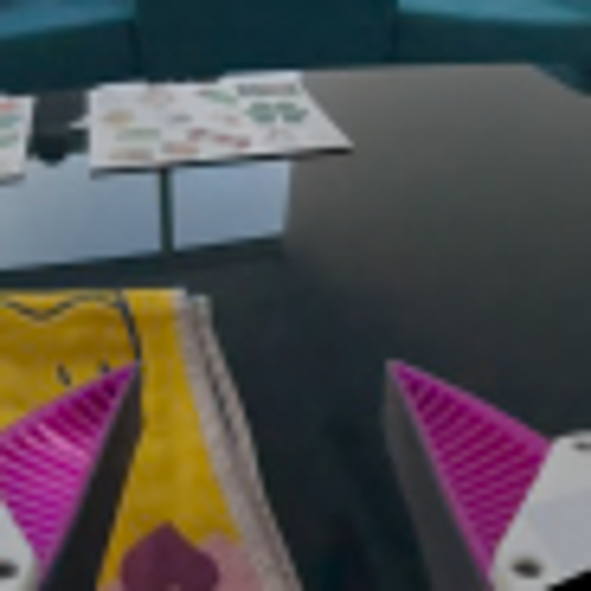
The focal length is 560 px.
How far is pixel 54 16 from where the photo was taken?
29.77 inches

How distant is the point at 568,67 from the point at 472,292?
1050mm

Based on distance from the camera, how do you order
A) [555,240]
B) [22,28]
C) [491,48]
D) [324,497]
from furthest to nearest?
[491,48] → [22,28] → [555,240] → [324,497]

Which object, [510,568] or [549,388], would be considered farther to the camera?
[549,388]

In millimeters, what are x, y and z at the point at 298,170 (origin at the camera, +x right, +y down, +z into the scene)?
(3, -93, 414)

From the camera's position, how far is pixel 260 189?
39.0cm

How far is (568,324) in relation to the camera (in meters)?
0.312

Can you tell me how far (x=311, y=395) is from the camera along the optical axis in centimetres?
26.8

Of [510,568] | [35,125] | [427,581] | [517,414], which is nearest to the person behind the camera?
[510,568]

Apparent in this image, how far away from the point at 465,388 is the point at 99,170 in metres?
0.290

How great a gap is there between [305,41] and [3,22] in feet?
1.665

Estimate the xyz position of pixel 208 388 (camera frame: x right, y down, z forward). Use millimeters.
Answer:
(-37, 42, 243)

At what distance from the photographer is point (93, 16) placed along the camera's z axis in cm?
75.7

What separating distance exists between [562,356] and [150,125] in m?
0.360

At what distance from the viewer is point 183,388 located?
0.778ft

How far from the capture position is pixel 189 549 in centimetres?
18.3

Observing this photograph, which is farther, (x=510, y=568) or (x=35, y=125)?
(x=35, y=125)

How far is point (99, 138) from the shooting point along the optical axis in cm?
42.2

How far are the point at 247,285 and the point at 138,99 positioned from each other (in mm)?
262

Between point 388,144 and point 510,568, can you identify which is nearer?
point 510,568

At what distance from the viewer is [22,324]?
234mm

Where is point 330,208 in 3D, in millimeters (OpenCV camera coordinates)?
(24, -59, 381)

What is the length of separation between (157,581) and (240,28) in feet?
2.701
